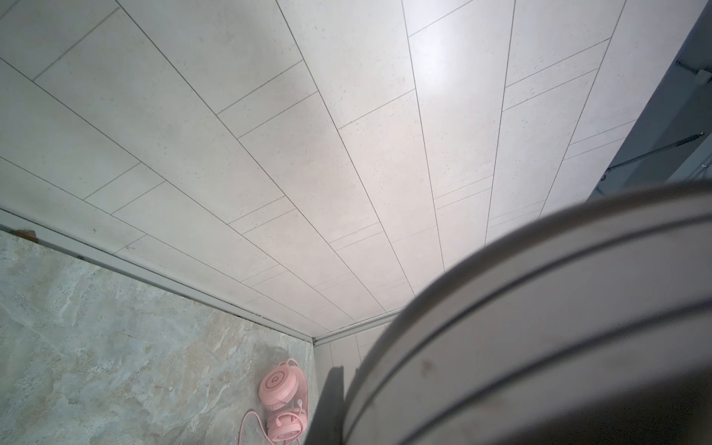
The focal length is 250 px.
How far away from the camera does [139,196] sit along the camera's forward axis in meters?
0.392

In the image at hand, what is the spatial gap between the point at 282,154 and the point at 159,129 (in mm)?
157

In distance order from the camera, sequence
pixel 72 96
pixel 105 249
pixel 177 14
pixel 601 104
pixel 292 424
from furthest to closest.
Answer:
pixel 292 424, pixel 105 249, pixel 601 104, pixel 72 96, pixel 177 14

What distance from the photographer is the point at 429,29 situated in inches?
11.45

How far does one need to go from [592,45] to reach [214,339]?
832 mm

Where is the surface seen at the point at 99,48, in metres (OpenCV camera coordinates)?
(-0.248, -0.179, 0.252)

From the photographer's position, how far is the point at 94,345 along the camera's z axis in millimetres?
382

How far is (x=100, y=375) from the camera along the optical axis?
376mm

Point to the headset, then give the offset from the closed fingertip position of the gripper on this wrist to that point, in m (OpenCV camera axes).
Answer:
(277, 386), offset (-0.166, 0.304, 0.536)

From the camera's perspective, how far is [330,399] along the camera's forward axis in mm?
77

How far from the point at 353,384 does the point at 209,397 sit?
0.604 metres

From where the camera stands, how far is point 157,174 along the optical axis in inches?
14.53

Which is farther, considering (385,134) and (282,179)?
(282,179)

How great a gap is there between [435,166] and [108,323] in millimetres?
613

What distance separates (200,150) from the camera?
35.5cm

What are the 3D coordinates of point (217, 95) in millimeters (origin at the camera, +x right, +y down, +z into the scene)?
(-155, -162, 305)

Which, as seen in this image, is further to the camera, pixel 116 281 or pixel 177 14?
pixel 116 281

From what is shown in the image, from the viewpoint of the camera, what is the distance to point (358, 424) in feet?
0.209
